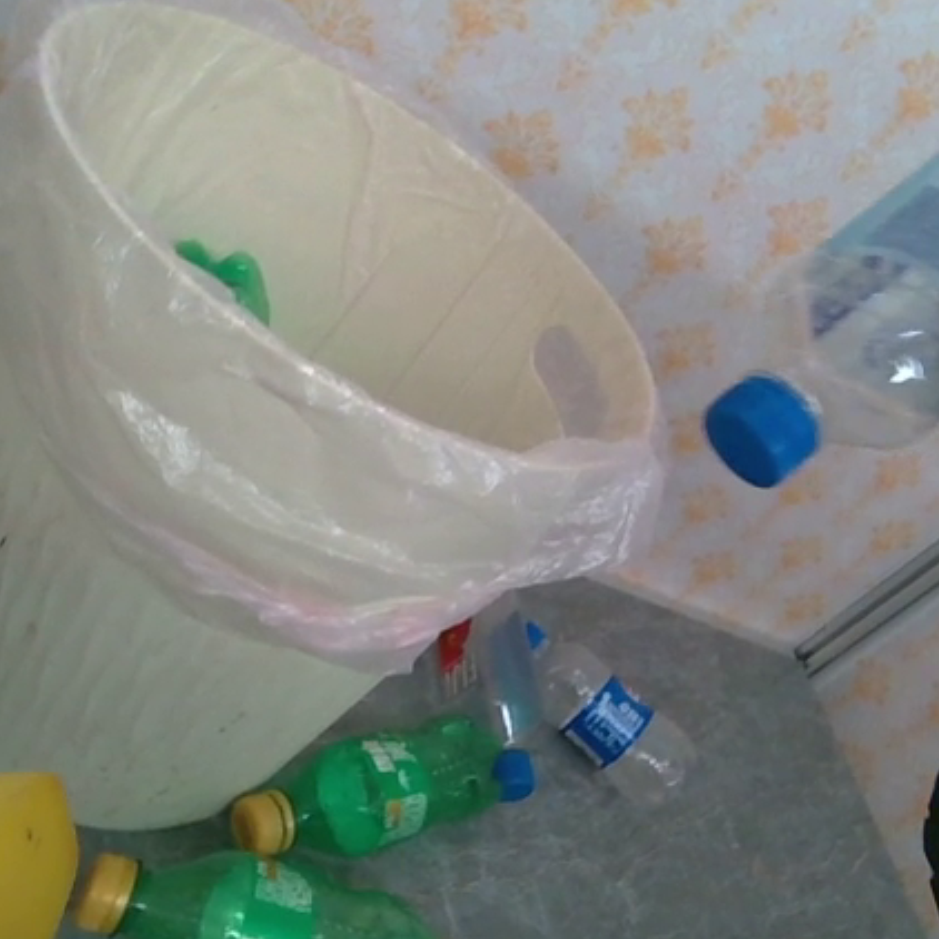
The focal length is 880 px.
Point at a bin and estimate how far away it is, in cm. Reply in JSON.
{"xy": [205, 521], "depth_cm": 26.0}
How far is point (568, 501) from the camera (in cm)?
27.3
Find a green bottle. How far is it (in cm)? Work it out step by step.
Position in the image: (363, 793)
Endpoints: (359, 736), (396, 839)
Size in pixels = sqrt((396 - 359)^2 + (839 - 736)^2) = 109 px
Real size: about 5.7 cm
Depth = focal length * real size / size in pixels = 880 * 5.7 / 109 = 46.0 cm
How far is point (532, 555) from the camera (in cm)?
28.3
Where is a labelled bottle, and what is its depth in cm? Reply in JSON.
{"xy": [922, 297], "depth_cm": 25.0}
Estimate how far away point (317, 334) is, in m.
0.499
